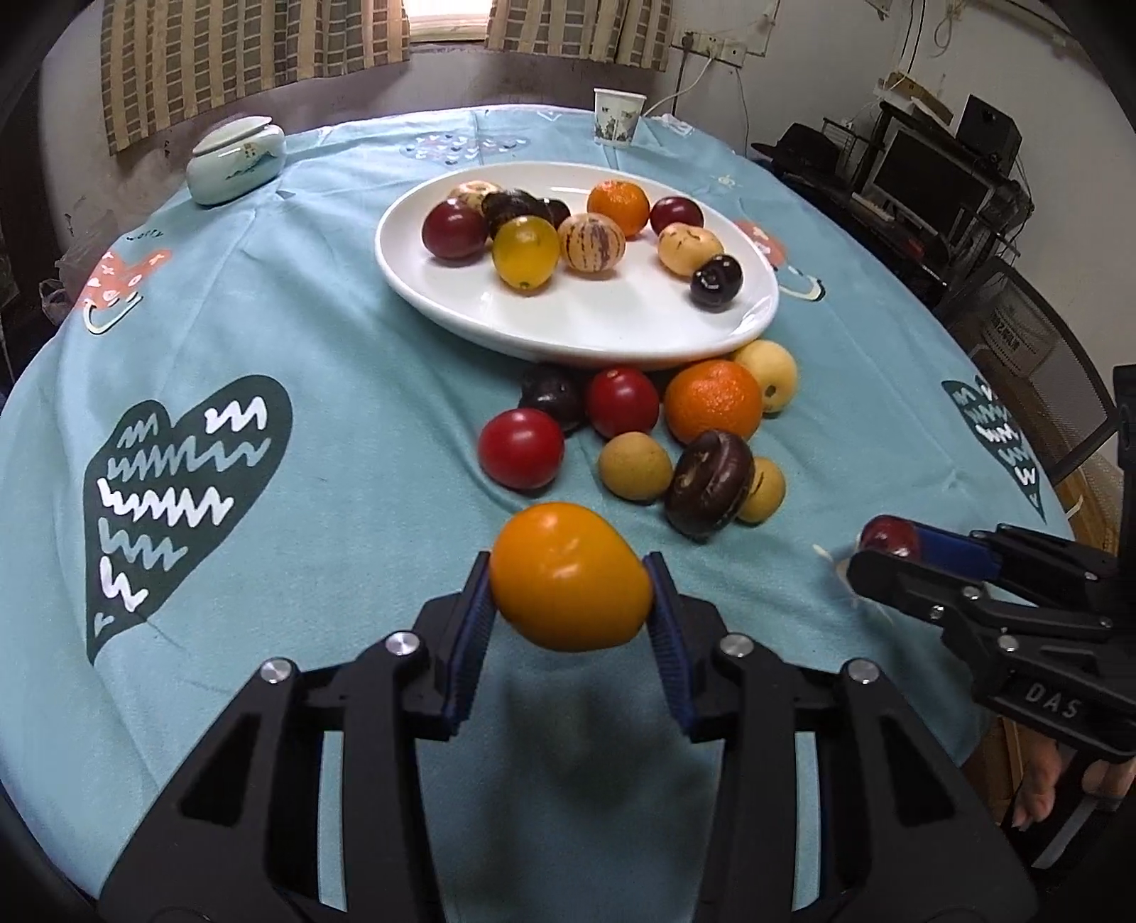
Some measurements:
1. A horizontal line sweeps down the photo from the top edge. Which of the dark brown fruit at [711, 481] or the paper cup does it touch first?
the paper cup
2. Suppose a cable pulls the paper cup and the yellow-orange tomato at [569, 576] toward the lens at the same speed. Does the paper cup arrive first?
no
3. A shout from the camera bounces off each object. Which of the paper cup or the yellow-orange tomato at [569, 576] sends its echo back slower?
the paper cup
